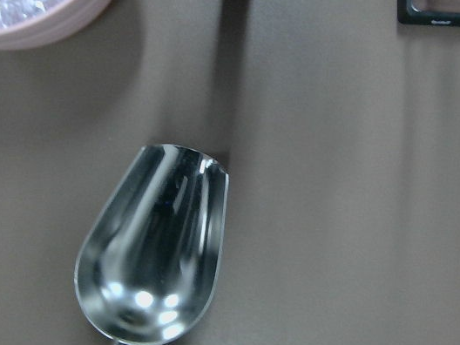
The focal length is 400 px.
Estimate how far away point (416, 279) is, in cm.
33.4
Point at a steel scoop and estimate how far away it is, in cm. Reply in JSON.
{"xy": [150, 256], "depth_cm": 30.0}
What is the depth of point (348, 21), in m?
0.35
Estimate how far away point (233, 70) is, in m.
0.34
